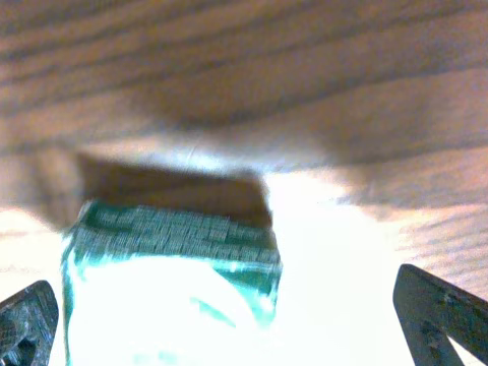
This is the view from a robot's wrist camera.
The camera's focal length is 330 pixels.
How far must the arm move sideways so the gripper is aligned with the green packet (inches)?
0.5 in left.
